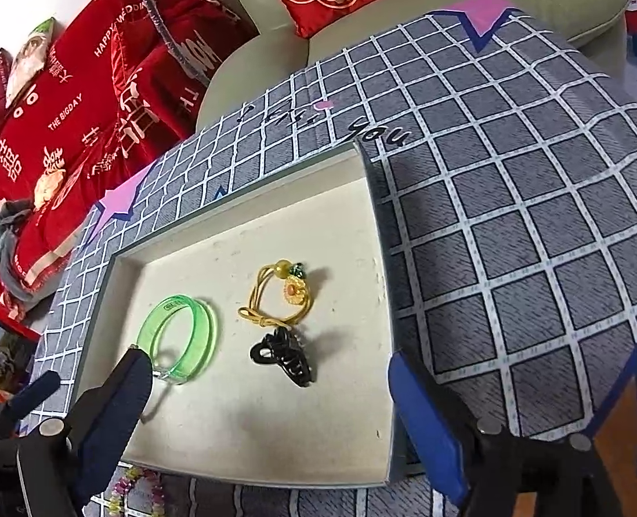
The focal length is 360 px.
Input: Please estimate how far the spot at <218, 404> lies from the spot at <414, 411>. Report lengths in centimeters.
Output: Approximately 16.7 cm.
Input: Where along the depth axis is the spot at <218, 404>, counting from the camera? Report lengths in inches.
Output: Approximately 8.6 in.
